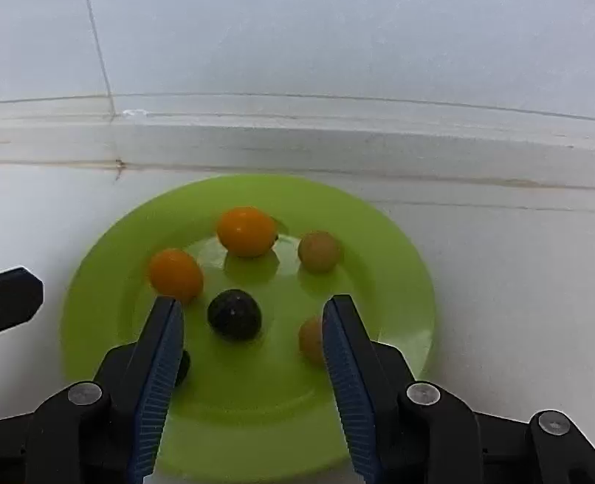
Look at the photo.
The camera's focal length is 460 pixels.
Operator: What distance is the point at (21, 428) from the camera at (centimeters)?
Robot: 6.9 cm.
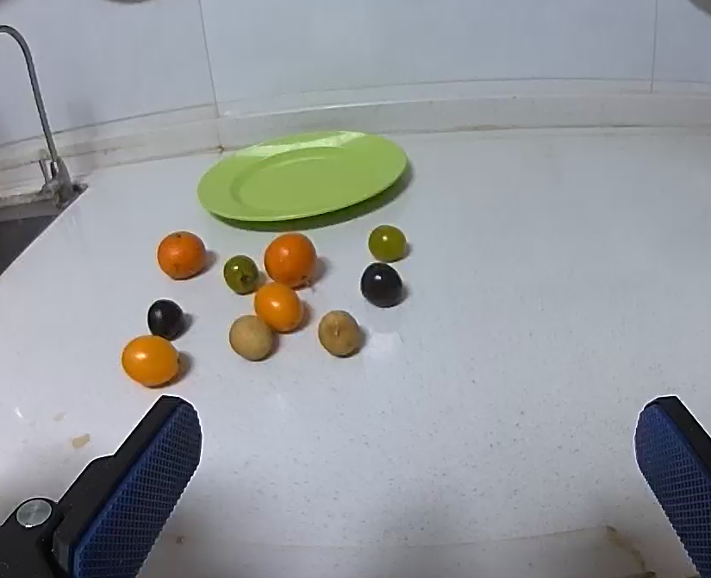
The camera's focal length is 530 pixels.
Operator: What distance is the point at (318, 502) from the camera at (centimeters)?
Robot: 24.8 cm.
